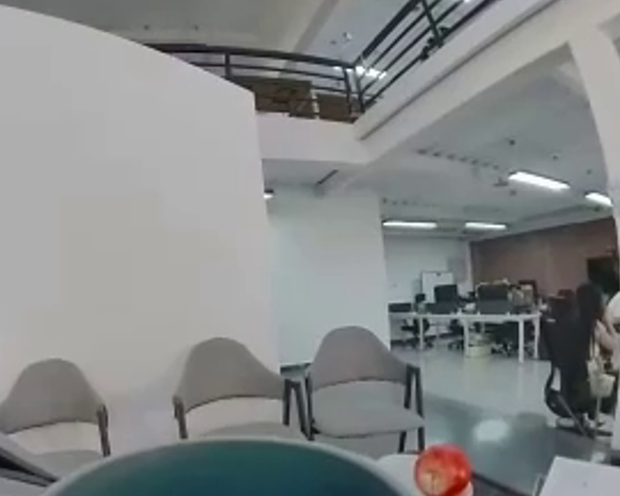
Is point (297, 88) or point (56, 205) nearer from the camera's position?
point (56, 205)

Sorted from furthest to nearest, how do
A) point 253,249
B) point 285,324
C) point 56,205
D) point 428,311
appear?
1. point 428,311
2. point 285,324
3. point 253,249
4. point 56,205

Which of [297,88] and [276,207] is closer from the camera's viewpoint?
[297,88]

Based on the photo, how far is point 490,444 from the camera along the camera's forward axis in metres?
2.177

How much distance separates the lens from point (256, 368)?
142.6 cm

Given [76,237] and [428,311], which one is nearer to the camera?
[76,237]

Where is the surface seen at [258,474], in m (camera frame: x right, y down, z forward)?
(-0.011, 0.061, 0.080)

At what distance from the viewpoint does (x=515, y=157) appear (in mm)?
4445

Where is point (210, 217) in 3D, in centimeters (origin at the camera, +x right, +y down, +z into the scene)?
(-44.6, -15.2, 156.3)

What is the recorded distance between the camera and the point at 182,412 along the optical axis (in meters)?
1.073

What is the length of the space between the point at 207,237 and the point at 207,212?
0.119m

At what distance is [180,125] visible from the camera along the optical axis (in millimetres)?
1577

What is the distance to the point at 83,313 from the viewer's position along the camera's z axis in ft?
3.984

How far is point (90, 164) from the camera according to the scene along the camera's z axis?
52.90 inches

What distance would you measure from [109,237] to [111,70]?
84.2 centimetres

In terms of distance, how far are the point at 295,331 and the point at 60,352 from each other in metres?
3.663

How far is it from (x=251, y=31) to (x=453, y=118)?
5028mm

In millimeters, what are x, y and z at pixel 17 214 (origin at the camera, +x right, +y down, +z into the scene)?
(-1192, -211, 1149)

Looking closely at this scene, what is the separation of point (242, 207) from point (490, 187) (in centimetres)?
501.3

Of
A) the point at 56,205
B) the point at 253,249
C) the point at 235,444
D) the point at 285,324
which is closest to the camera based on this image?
the point at 235,444

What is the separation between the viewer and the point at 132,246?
4.486 ft

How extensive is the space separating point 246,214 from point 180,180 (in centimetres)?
34.7

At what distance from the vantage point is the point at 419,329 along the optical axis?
20.798 ft
